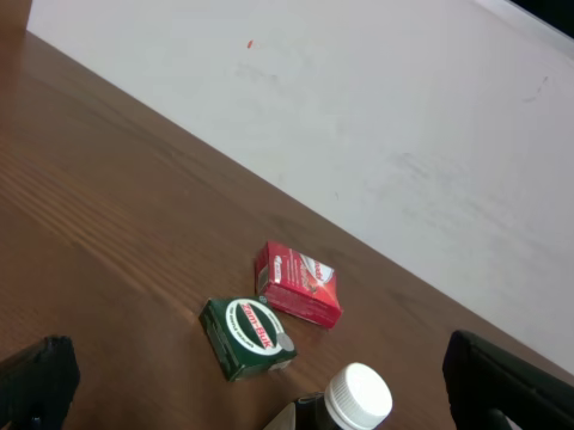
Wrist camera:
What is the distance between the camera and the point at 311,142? about 60.2 centimeters
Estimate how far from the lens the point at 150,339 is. about 28.5 centimeters
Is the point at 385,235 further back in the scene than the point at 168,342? yes
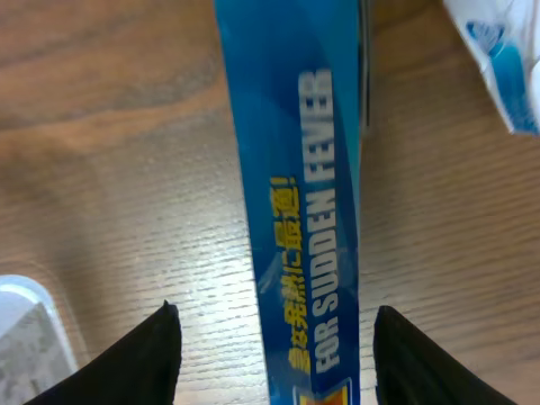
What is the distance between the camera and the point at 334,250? about 6.9 centimeters
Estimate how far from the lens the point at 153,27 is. about 15.7 centimeters
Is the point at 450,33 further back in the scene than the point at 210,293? no
